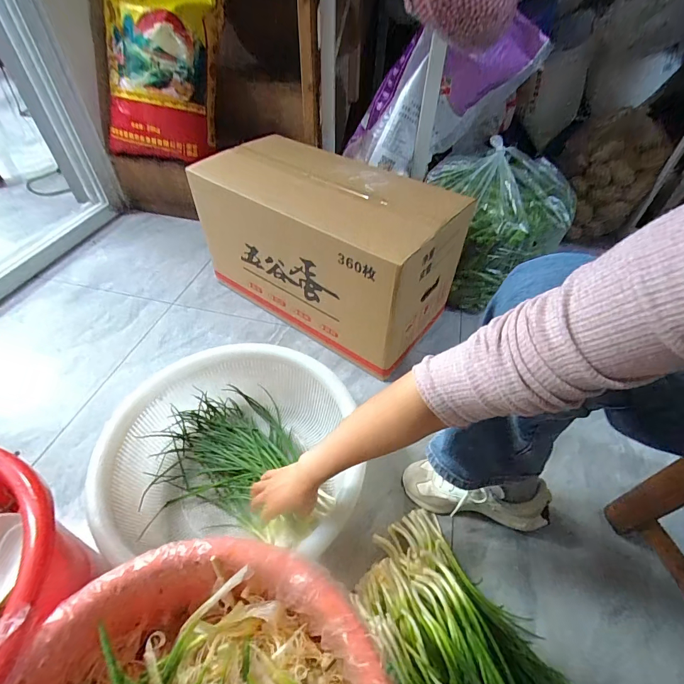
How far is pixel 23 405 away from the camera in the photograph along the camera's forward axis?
0.80m

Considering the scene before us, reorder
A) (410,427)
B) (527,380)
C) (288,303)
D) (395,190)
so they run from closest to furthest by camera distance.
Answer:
(527,380)
(410,427)
(395,190)
(288,303)

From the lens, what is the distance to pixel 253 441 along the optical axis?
2.254 ft

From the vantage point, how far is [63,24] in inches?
38.56

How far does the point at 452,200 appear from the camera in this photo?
0.78 m

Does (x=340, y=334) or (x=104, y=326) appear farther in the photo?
(x=104, y=326)

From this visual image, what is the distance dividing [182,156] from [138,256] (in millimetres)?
349

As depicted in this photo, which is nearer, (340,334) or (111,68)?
(340,334)

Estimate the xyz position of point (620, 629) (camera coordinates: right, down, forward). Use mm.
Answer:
(423, 438, 554)

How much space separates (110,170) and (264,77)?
0.62m

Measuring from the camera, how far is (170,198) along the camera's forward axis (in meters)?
1.31

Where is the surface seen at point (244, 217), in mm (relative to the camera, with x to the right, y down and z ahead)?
(-219, -278, 815)

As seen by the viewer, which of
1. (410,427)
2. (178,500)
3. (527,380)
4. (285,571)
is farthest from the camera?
(178,500)

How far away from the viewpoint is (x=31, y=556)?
324 millimetres

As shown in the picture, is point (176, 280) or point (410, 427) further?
point (176, 280)

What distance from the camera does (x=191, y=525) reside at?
2.055 feet

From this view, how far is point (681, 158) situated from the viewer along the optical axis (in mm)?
1075

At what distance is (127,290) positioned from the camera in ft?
3.46

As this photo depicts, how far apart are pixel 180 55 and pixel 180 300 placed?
0.72 meters

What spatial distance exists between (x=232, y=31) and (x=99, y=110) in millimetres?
477

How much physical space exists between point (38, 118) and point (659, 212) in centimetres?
205.0

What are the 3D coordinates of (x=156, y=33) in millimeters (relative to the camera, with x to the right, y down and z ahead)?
(-527, -878, 1037)

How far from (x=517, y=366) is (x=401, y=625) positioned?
0.43 meters
